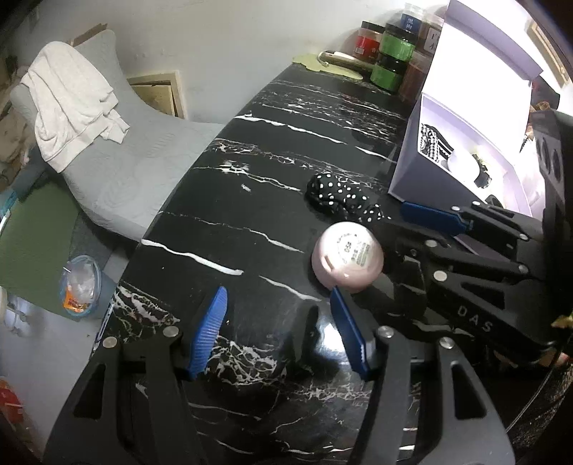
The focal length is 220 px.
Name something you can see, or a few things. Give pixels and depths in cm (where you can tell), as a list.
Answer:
- green mat (335, 71): 38.3 cm
- tilted pink jar (345, 258): 13.7 cm
- white garment (72, 104)
- plastic tub (81, 286)

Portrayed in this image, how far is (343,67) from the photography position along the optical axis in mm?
406

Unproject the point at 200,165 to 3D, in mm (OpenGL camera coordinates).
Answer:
(-78, 63, -202)

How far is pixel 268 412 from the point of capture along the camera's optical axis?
102 millimetres

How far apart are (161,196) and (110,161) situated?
24.7cm

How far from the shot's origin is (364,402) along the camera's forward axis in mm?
106

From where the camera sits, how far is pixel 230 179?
0.637ft

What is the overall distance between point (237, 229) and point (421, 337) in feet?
0.561

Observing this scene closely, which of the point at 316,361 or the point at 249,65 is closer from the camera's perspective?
the point at 316,361

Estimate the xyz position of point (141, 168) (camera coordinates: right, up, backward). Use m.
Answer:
(-0.418, 0.185, -0.554)

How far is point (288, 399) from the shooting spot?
0.355 ft

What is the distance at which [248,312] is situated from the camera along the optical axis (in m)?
0.137

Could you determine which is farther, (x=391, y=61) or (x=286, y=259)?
(x=391, y=61)

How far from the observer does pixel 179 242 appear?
0.521 ft

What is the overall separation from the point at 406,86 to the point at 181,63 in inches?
27.51

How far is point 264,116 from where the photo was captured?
10.01 inches

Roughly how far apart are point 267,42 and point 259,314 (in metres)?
0.658

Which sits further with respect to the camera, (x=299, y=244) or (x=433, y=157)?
(x=433, y=157)
